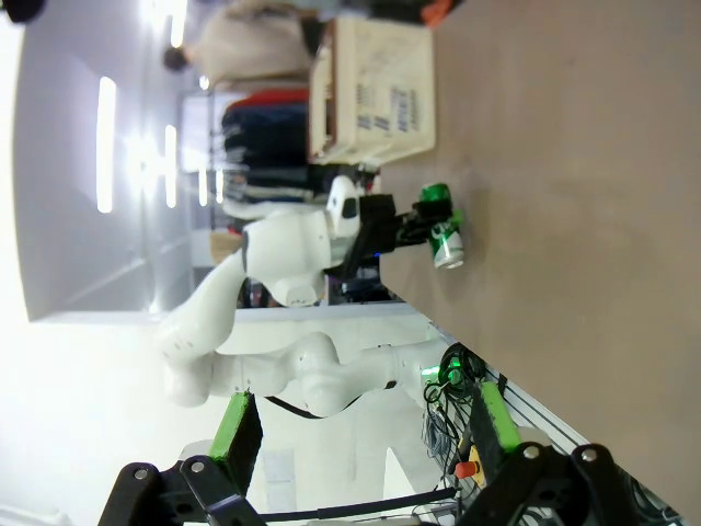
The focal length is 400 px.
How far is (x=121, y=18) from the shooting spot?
2.559 metres

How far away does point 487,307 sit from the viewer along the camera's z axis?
594mm

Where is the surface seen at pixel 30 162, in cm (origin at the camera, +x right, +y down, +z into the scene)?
(-165.2, -53.9, 151.6)

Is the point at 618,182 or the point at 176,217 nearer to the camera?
the point at 618,182

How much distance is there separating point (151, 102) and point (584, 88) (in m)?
4.360

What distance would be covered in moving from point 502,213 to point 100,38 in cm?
317.3

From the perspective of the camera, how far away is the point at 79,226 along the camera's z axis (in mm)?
2099

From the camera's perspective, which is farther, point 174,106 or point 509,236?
point 174,106

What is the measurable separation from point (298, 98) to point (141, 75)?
2.481 m

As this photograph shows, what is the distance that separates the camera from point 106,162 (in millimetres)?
2550

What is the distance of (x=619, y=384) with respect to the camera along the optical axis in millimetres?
330

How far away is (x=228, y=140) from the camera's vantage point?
1.805 meters

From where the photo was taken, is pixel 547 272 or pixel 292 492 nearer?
pixel 547 272

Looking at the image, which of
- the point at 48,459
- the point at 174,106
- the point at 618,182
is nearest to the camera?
the point at 618,182

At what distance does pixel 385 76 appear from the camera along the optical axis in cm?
71.3

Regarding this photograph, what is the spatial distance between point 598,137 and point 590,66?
8.2 cm

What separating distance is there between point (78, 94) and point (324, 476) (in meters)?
2.719

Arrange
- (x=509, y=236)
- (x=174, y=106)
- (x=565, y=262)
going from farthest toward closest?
(x=174, y=106)
(x=509, y=236)
(x=565, y=262)

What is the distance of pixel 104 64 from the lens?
238.2 cm

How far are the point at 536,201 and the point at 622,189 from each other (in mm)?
145

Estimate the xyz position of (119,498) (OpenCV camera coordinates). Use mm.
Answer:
(-62, 62, 81)

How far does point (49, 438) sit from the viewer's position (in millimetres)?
1457

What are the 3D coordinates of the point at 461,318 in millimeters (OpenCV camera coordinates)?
(192, 89, 679)
